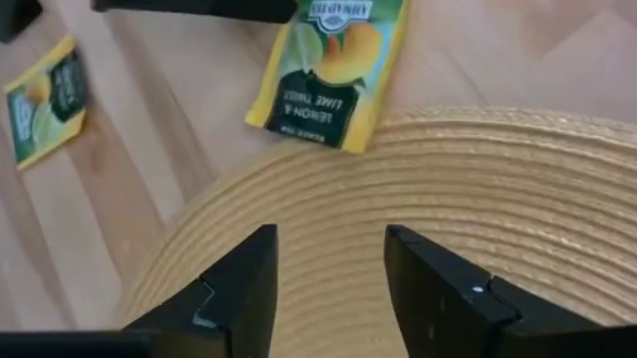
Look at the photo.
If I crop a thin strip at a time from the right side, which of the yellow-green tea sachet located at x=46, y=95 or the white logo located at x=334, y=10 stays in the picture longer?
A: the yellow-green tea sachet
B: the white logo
A: the yellow-green tea sachet
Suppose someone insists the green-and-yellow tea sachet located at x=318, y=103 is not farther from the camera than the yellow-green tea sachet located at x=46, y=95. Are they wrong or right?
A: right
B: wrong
A: right
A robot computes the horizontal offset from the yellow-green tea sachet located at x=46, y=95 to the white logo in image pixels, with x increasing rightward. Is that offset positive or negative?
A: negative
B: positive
B: positive
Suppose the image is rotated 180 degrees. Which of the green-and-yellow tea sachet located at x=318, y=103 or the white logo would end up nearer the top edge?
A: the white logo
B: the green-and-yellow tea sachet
B: the green-and-yellow tea sachet
